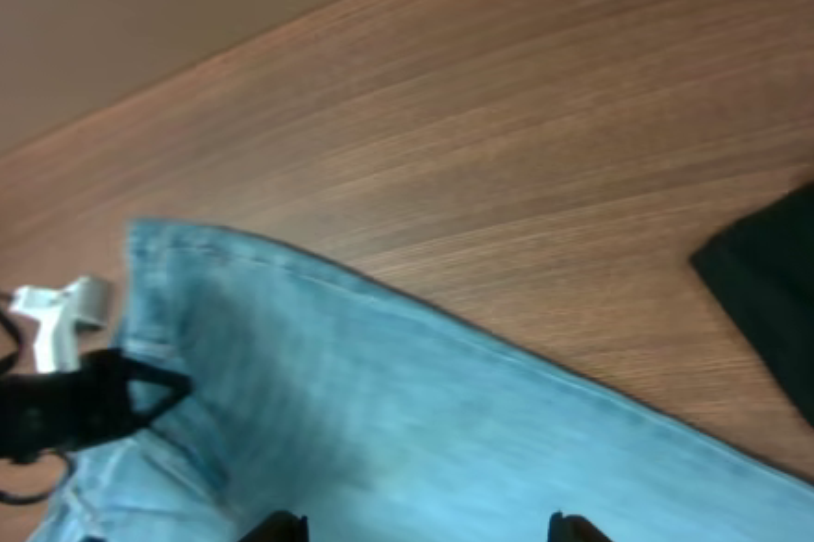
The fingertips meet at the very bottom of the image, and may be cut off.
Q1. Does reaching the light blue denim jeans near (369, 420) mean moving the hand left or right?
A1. left

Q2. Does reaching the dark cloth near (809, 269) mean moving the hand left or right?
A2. right

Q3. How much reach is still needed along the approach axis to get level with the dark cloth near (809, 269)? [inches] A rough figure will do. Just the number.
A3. 10

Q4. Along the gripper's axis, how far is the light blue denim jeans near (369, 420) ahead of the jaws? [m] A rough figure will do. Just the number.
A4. 0.31

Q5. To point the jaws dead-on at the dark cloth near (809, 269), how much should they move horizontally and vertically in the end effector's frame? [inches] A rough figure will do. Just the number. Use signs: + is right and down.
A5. (9, 2)

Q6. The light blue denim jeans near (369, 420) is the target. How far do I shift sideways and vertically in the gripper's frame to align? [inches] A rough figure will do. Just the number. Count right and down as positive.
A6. (-2, 7)

